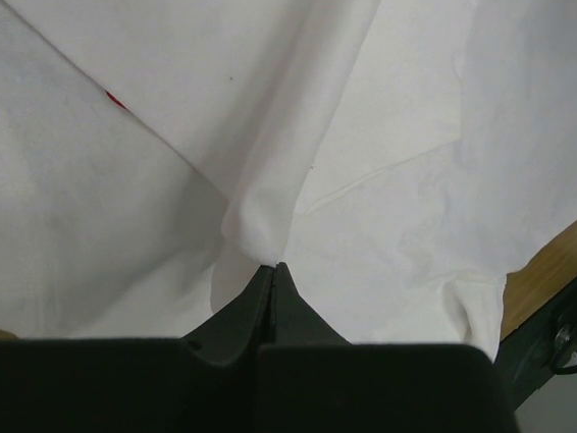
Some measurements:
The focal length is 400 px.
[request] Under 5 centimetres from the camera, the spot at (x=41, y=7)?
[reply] No.
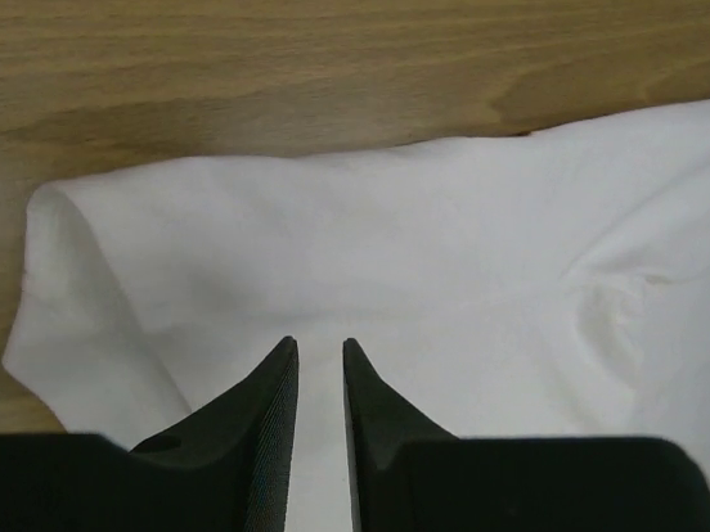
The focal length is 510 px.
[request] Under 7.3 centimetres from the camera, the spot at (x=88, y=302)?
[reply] No.
